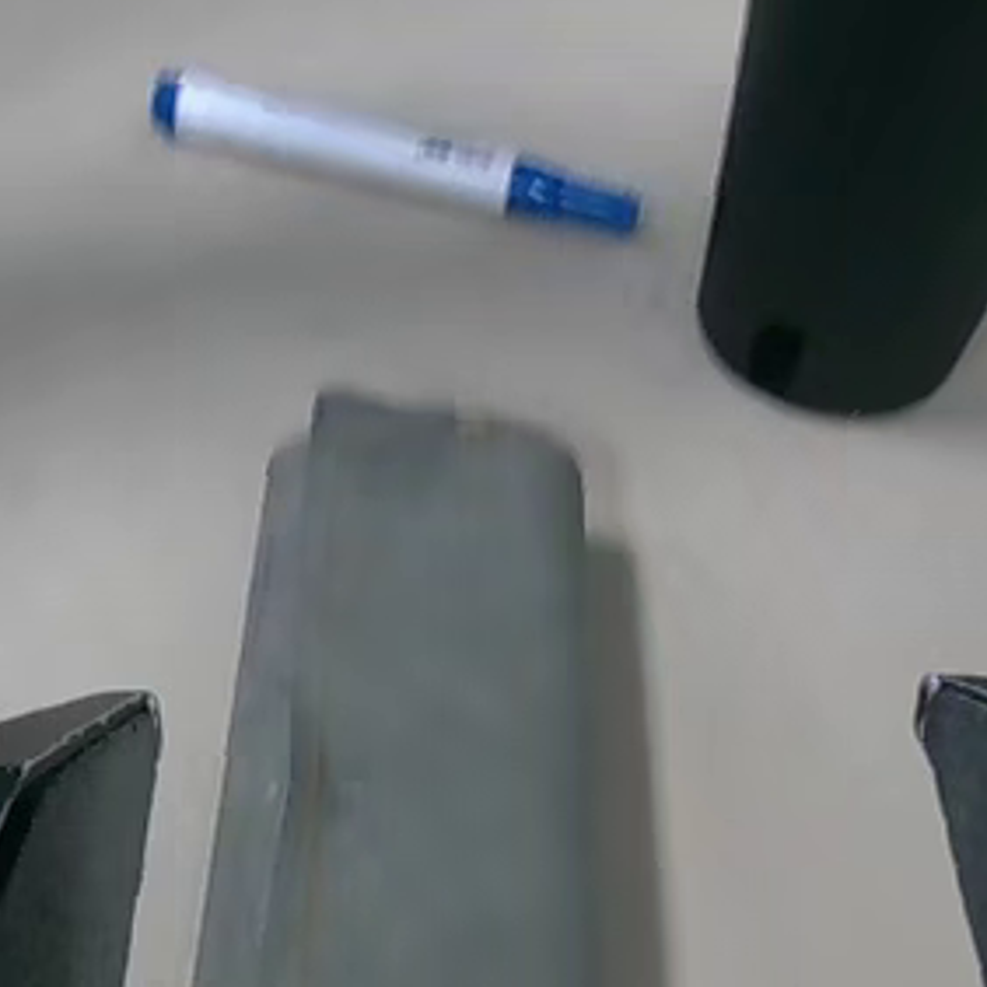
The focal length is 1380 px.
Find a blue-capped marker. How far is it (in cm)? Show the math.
Location: (194, 106)
Opposite edges: (151, 97), (637, 219)
Apparent size = √((637 − 151)² + (219 − 97)²) = 501 px
Actual size ≈ 12.5 cm
Depth = focal length × actual size ÷ apparent size = 1380 × 12.5 ÷ 501 = 34.4 cm
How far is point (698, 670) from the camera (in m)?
0.25
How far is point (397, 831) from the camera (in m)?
0.20
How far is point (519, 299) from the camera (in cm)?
30.8
